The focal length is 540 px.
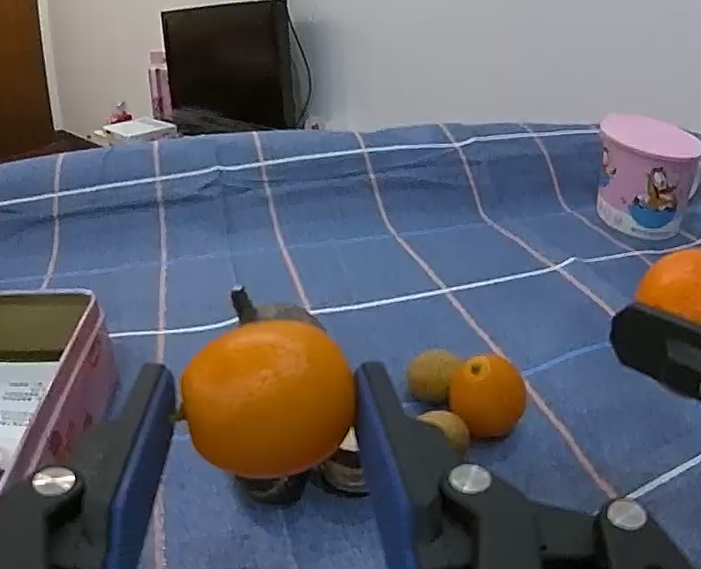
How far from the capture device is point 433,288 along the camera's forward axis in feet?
1.146

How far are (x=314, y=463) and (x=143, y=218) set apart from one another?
1.130 feet

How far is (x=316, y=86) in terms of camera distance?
1689 millimetres

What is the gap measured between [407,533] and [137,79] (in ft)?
9.895

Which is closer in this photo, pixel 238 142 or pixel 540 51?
pixel 238 142

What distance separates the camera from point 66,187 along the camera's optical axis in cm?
40.0

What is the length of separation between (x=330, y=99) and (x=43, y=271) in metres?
1.448

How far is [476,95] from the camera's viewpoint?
1295mm

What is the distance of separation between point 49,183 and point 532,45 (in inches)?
43.55

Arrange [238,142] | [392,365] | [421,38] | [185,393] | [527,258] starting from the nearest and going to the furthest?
[185,393] < [392,365] < [527,258] < [238,142] < [421,38]

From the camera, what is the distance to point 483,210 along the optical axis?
18.14 inches

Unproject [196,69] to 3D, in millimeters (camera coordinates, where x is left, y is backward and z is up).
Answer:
(568, -1865, 815)

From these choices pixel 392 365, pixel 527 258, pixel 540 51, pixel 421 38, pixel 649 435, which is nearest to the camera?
pixel 649 435

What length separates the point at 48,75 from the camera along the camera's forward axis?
3.624 metres

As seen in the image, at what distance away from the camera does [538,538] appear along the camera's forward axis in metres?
0.070

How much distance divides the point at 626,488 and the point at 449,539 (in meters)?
0.168

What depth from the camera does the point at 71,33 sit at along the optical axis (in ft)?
10.262

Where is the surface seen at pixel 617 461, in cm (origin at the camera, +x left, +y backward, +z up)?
(-12.1, -21.1, -7.9)

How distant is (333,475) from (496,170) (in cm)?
35.3

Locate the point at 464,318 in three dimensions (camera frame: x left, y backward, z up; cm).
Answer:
(-6.8, -31.7, -2.1)

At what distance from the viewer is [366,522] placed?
0.191 meters

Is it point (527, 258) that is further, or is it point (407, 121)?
point (407, 121)

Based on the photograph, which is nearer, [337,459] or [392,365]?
[337,459]
